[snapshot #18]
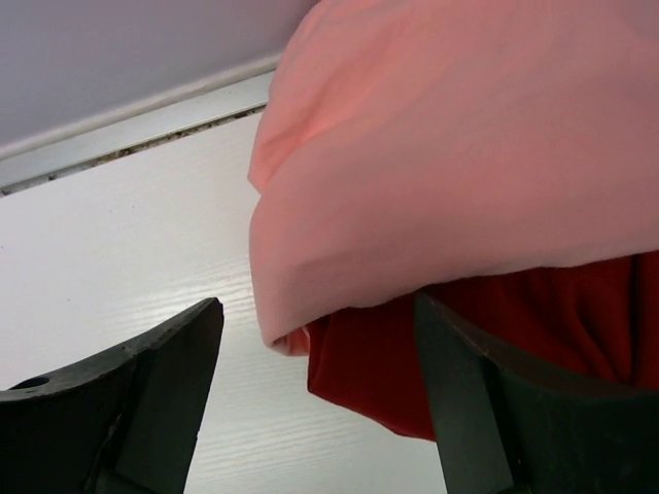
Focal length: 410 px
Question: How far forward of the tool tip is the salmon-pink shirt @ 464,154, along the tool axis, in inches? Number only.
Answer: 2.0

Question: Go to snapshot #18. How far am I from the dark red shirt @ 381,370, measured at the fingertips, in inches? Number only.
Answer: 2.5

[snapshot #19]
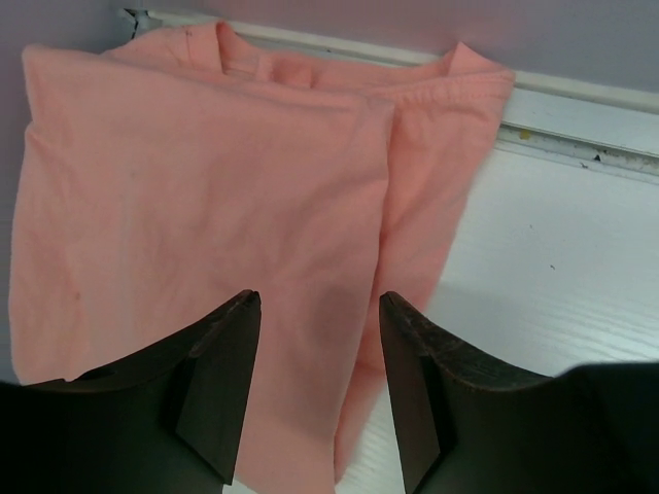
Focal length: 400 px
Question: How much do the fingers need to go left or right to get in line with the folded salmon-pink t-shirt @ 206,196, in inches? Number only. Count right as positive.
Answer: -2.3

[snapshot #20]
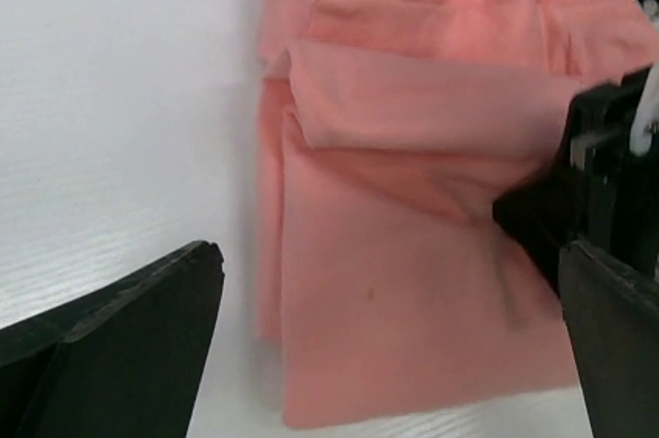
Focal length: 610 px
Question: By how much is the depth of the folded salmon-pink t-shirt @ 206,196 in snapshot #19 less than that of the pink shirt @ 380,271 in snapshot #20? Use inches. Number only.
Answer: 3.6

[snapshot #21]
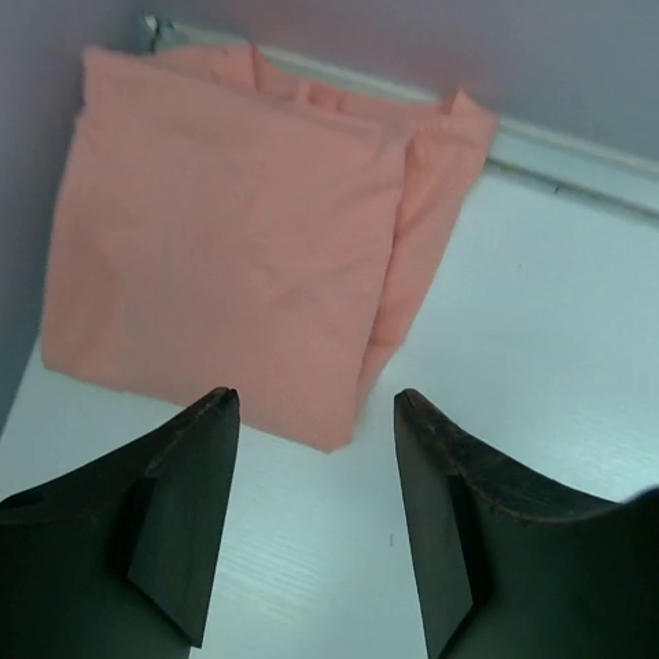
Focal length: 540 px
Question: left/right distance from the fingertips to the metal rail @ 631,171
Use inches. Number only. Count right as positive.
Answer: +7.9

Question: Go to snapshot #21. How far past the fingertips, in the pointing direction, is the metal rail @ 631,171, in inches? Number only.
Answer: 8.6

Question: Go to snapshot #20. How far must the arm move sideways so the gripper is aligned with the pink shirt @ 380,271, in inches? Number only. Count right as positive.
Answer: -0.4

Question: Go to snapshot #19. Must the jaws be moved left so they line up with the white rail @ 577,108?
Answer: no

